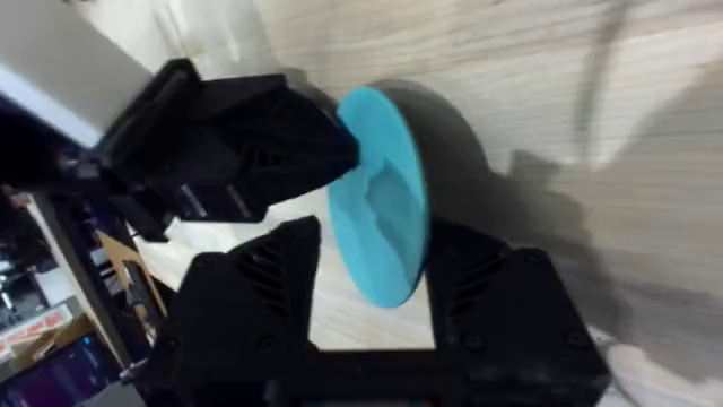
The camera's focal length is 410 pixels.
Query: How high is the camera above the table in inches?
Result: 6.4
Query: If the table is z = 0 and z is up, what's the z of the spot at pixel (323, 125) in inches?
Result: 0.8
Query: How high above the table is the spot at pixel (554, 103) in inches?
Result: 0.0
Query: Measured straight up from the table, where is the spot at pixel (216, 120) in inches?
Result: 2.4
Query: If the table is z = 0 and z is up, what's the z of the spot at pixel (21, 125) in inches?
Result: 5.4
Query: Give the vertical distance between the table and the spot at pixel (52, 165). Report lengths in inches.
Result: 5.2
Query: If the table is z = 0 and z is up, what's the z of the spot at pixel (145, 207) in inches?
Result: 4.3
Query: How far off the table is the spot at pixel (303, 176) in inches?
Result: 1.8
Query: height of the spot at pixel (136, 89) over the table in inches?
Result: 3.2
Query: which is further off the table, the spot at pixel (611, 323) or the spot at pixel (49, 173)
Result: spot at pixel (49, 173)
